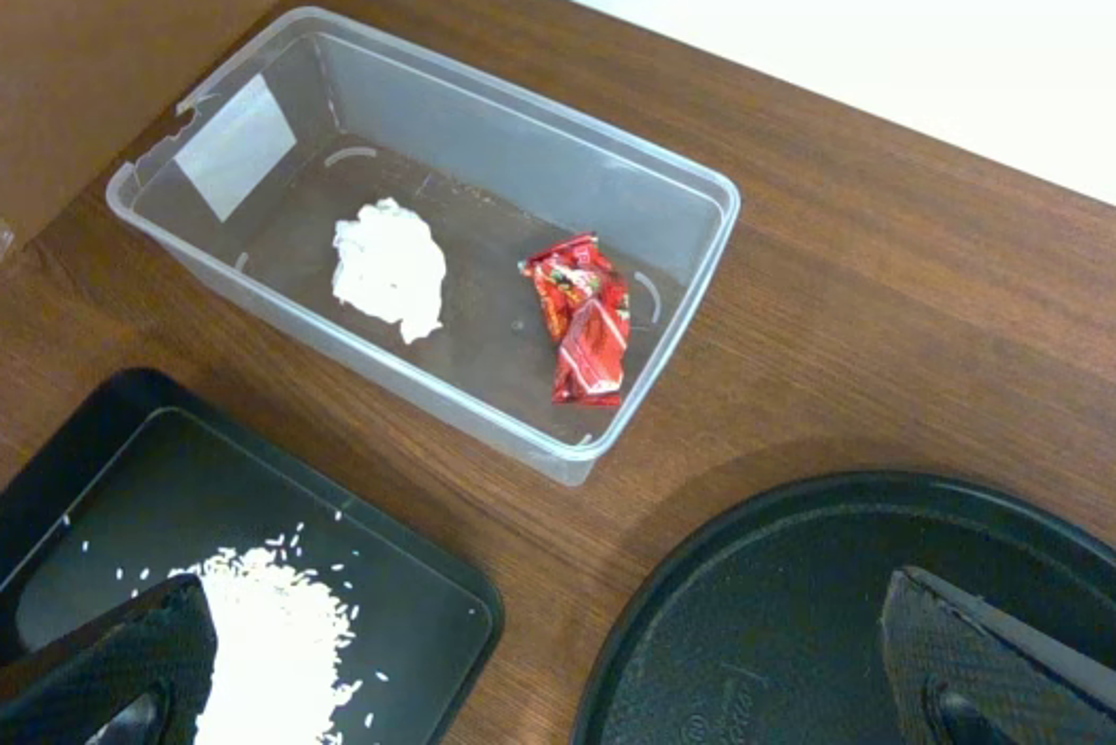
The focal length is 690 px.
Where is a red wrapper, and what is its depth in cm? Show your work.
Location: (578, 281)
Edge pixels: (551, 331), (629, 312)
Size in the image = sqrt((629 - 551)**2 + (331 - 312)**2) = 80 px
True size ~ 5.1 cm
Distance = focal length * true size / size in the image = 690 * 5.1 / 80 = 44.0 cm
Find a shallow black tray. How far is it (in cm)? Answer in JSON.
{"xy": [153, 487], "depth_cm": 40.0}
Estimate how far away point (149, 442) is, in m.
0.412
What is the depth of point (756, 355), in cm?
44.5
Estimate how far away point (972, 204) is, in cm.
49.7
